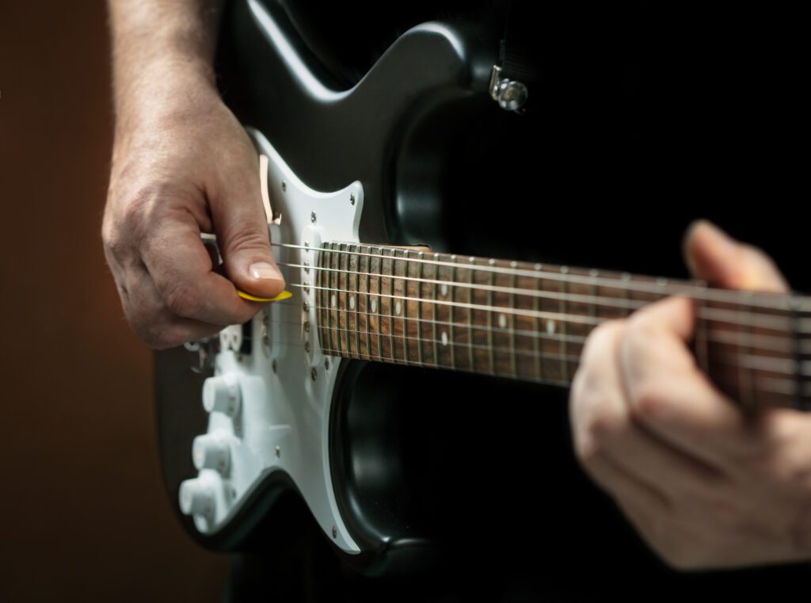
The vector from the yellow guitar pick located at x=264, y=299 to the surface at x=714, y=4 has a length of 25 cm.
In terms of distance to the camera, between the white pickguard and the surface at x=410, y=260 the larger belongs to the white pickguard.
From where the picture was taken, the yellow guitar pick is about 60 cm away.
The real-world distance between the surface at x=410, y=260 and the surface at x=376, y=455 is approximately 13 cm.
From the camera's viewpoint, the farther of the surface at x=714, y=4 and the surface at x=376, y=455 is the surface at x=376, y=455.
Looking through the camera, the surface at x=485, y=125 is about 55 cm away.
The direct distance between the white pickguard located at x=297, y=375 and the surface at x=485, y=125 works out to 17 cm.
